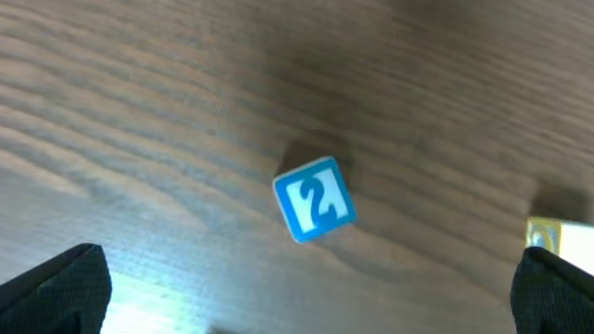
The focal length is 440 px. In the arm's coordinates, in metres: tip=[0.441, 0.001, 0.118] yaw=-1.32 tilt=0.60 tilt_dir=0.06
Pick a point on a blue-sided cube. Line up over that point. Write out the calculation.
Blue-sided cube: at (311, 190)
Where the gripper would land: (272, 215)
Error right in the picture ≈ 0.016 m
Error up in the picture ≈ 0.013 m
Picture right, in the arm's axes = (cos(yaw), sin(yaw)) = (cos(-1.32), sin(-1.32)) = (0.248, -0.969)
Picture up, in the arm's axes = (-sin(yaw), cos(yaw)) = (0.969, 0.248)
Move = error right × picture right + error up × picture up = 0.016 × (0.248, -0.969) + 0.013 × (0.969, 0.248) = (0.017, -0.012) m
New position = tip + move = (0.441, 0.001) + (0.017, -0.012) = (0.458, -0.011) m
Distance to move = √(0.017² + (-0.012)²) = 0.021 m
Lined up already (within 0.02 m)? 0.021 ≥ 0.02, so no
